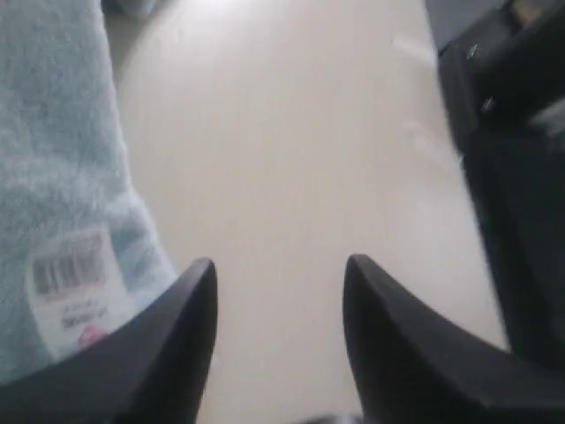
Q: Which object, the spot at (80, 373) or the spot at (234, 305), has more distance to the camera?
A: the spot at (234, 305)
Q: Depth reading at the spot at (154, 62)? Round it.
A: 24 cm
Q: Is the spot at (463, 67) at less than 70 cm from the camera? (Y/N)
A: Y
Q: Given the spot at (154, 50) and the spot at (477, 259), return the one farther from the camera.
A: the spot at (477, 259)
